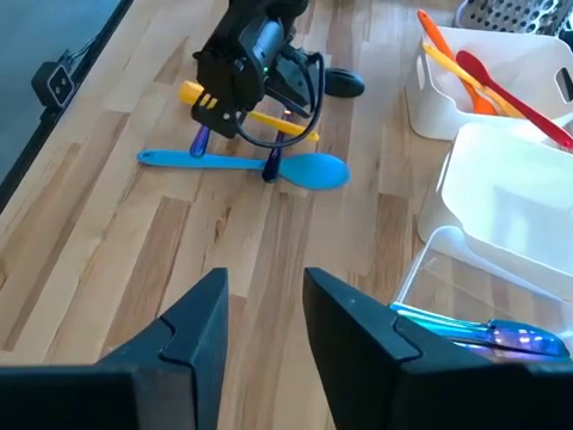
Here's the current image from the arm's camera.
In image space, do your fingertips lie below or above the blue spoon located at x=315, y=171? In the picture, the fingertips are below the blue spoon located at x=315, y=171.
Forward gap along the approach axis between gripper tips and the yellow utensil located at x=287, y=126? 43.9 cm forward.
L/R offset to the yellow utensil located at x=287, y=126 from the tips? Roughly 6.0 cm right for the yellow utensil located at x=287, y=126.
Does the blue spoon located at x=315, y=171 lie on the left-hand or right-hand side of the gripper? Right.
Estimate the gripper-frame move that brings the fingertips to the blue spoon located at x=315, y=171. The TCP reaches the blue spoon located at x=315, y=171 after a tool-frame translation of 9.4 cm right, 6.7 cm down and 39.4 cm forward.
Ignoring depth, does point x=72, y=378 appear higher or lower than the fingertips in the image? Point x=72, y=378 is lower in the image.
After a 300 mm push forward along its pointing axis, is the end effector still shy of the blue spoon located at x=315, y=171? yes
